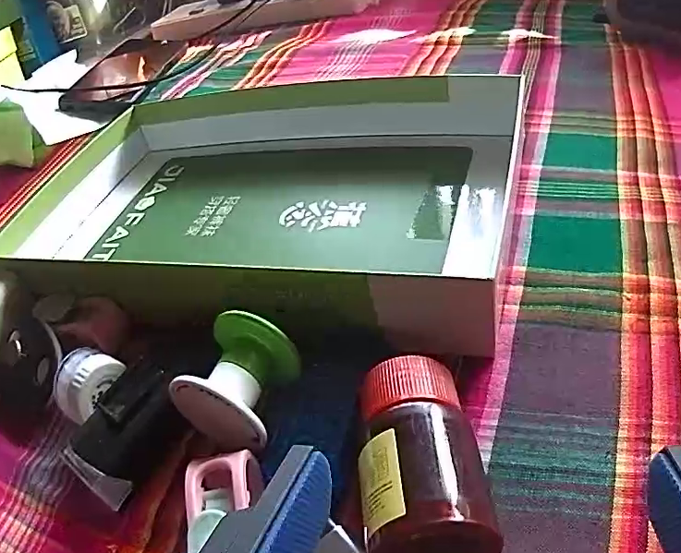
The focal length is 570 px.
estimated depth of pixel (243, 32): 55.1 cm
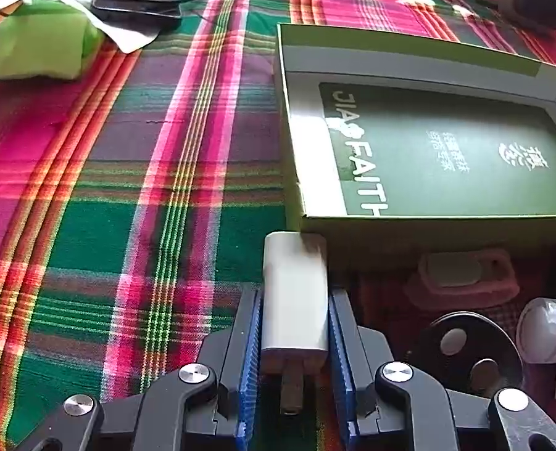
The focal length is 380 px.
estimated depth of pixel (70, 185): 17.0 cm
